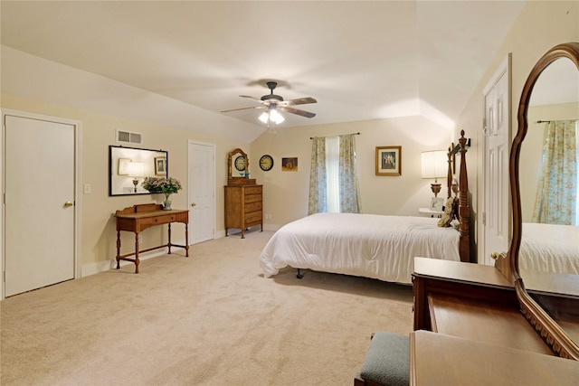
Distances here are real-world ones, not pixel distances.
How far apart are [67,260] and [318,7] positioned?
3937 mm

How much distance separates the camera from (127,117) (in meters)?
4.06

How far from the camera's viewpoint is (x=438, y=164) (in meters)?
4.60

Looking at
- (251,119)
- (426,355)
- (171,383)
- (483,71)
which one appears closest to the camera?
(426,355)

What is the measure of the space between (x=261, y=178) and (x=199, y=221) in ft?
6.35

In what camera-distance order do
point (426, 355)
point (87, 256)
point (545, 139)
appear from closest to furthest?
point (426, 355)
point (545, 139)
point (87, 256)

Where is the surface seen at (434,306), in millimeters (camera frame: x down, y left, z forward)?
(507, -646, 1242)

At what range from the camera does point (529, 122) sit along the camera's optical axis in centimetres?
120

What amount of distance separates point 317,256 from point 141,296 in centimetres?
195

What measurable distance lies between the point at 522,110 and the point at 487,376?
1146 millimetres

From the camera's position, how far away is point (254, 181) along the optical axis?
652 centimetres

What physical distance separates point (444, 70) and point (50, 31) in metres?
3.47

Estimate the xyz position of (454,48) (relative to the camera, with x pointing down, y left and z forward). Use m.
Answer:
(-1.14, -1.30, 2.20)

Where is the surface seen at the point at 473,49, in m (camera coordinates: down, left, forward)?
(-1.09, -1.40, 2.12)

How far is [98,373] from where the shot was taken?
5.82ft

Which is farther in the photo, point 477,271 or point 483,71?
point 483,71

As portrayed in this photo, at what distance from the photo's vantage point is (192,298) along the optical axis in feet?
9.49

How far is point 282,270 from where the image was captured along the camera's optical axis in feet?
12.5

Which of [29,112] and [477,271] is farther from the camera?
[29,112]

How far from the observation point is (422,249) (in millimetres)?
2850

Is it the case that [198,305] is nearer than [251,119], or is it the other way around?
[198,305]

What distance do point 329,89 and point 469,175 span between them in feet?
6.68

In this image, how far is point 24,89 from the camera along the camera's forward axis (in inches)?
116
